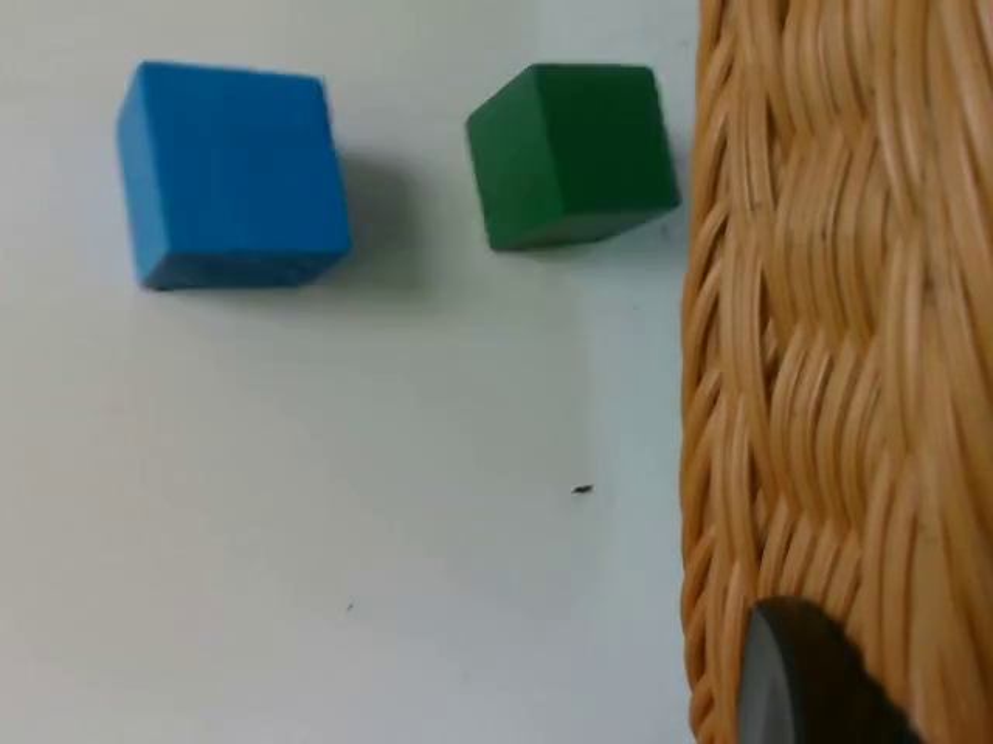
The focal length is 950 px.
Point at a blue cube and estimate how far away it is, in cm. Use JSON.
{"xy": [231, 174], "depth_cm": 26.3}
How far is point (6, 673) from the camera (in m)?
0.263
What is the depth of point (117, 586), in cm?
27.9
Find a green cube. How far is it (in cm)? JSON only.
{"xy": [573, 152], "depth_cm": 31.6}
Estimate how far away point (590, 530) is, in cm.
35.8
